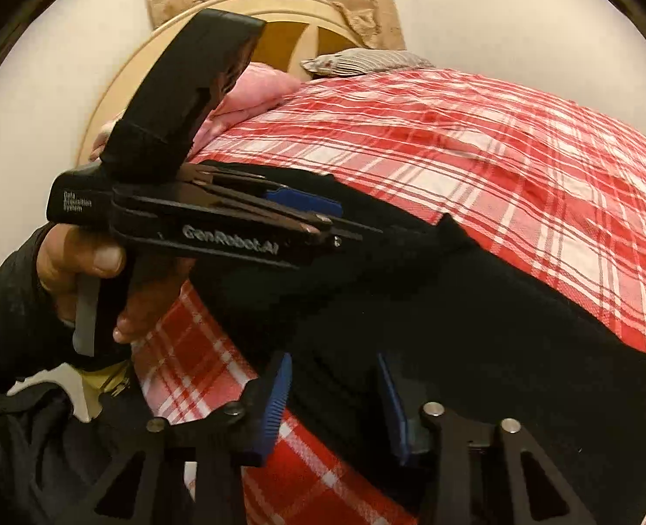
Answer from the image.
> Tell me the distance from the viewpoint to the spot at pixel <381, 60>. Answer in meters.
Depth: 0.950 m.
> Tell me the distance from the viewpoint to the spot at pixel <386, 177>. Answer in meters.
Depth: 0.272 m.
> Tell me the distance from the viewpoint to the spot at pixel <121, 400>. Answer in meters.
Depth: 0.202 m.
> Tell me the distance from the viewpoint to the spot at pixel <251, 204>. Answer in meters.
Depth: 0.115 m.
